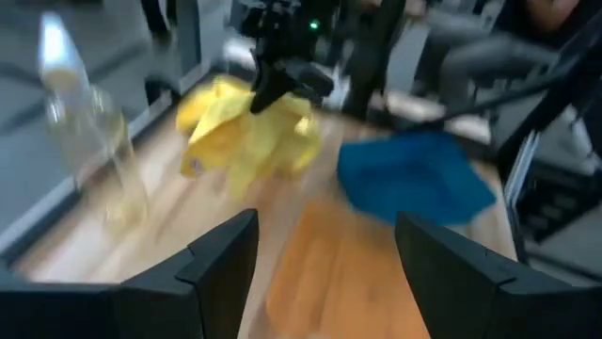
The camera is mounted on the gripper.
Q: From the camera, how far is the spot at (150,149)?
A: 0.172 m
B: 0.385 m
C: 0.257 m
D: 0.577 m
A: D: 0.577 m
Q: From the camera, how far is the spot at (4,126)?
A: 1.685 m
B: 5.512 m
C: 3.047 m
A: A: 1.685 m
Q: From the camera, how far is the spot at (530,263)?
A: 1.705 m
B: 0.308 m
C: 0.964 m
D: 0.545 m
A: D: 0.545 m
